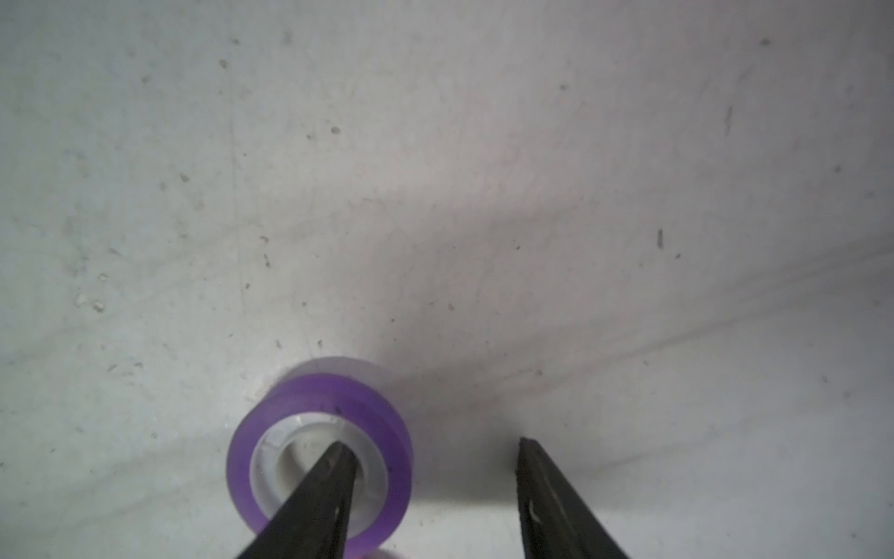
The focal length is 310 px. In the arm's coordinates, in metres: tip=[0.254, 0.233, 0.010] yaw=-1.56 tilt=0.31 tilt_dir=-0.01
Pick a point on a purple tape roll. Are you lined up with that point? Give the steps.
Purple tape roll: at (324, 392)
Spot straight below the gripper: (437, 458)
Error right in the image ≈ -0.030 m
Error up in the image ≈ 0.025 m
Image right, in the arm's axes = (cos(yaw), sin(yaw)) = (cos(-1.56), sin(-1.56)) = (0.011, -1.000)
Image up, in the arm's axes = (-sin(yaw), cos(yaw)) = (1.000, 0.011)
Move = error right · image right + error up · image up = -0.030 · (0.011, -1.000) + 0.025 · (1.000, 0.011) = (0.025, 0.030) m
Target = tip + move = (0.254, 0.233) + (0.025, 0.030) = (0.279, 0.263) m
Length of the move = √(0.025² + 0.030²) = 0.039 m
Lined up (within 0.02 m)? 0.039 ≥ 0.02, so no
